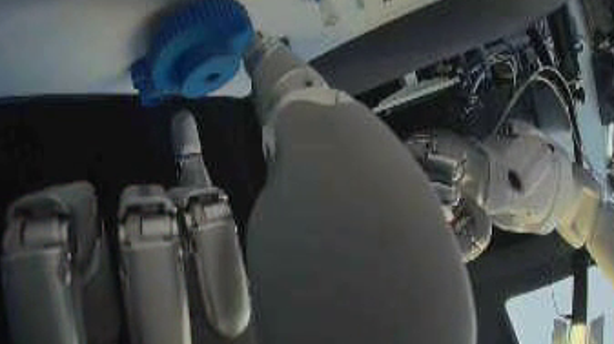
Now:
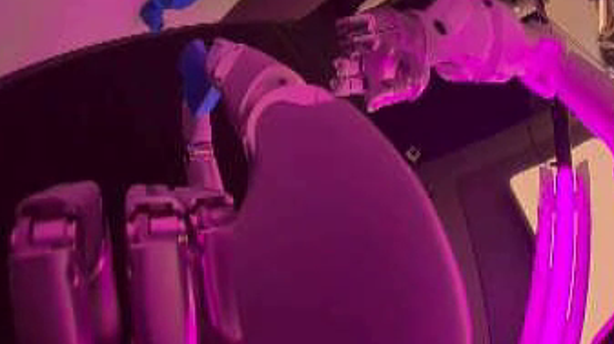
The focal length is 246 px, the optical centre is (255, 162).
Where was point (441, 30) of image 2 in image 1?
[517, 184]
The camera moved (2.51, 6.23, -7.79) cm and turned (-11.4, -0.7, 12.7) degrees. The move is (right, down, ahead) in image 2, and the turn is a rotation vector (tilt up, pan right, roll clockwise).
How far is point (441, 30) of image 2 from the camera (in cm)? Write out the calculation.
In image 1: (517, 184)
Lens distortion: too large to triangulate
Depth ≈ 22.9 cm
